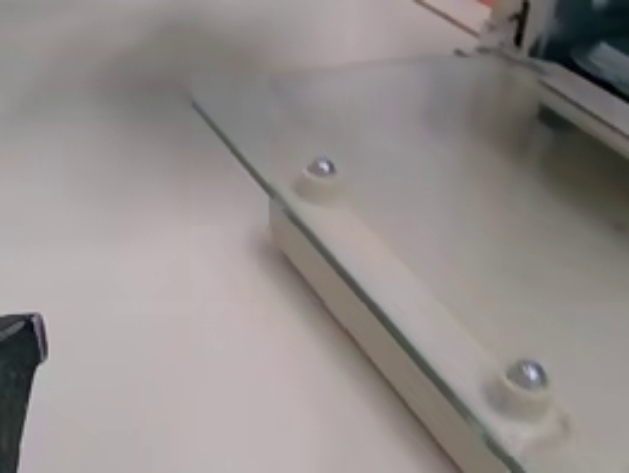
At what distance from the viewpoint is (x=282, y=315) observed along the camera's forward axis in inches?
10.70

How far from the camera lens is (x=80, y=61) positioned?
41.9 cm

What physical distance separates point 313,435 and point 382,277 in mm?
47

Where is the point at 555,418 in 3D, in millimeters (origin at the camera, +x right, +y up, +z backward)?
(53, -40, -207)

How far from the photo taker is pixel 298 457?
223 millimetres

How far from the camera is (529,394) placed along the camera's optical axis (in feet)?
0.665

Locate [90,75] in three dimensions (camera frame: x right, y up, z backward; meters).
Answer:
(-0.095, 0.068, -0.407)

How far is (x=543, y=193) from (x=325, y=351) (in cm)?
12.6

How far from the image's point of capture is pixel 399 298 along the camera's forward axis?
0.244 meters

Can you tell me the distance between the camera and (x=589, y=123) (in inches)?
13.20

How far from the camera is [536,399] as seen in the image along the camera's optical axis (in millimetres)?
202

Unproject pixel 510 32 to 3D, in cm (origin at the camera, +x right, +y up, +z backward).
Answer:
(7.9, 8.2, -38.3)

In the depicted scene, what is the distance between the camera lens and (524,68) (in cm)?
36.9

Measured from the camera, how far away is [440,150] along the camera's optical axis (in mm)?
363
